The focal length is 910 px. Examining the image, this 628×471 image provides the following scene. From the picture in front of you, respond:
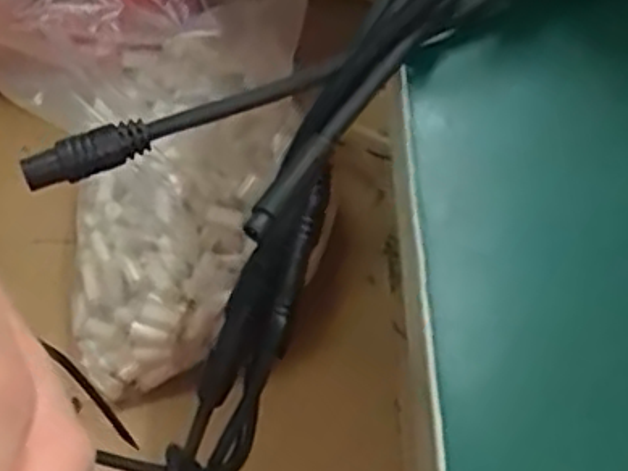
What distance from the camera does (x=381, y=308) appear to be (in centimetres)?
107.2

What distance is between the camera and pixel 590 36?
0.25 m

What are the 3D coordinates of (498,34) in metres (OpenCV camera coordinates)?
(0.048, -0.053, 0.252)

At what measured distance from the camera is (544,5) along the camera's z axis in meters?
0.25

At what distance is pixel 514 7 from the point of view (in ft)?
0.82

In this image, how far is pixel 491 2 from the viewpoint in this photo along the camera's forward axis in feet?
0.82

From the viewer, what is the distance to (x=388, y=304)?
106.6 centimetres

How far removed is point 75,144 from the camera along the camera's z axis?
22.9 centimetres

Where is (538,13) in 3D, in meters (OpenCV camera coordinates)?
(0.058, -0.058, 0.252)

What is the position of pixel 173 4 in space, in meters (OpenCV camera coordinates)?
(-0.153, -0.248, 0.981)

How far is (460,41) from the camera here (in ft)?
0.82

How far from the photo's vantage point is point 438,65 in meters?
0.25
